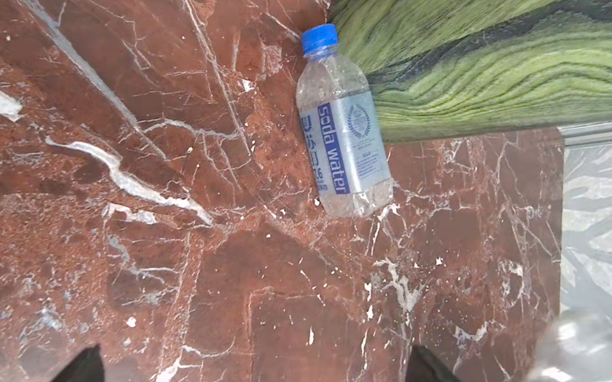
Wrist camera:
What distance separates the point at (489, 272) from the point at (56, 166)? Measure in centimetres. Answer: I get 57.5 cm.
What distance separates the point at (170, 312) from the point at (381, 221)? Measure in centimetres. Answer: I get 25.0 cm.
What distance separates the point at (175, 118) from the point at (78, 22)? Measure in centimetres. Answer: I get 8.9 cm.
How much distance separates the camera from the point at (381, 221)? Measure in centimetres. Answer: Roughly 42.7 cm from the viewpoint.
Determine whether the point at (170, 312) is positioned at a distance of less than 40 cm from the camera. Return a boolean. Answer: true
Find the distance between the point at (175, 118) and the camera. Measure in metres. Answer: Estimated at 0.267 m.
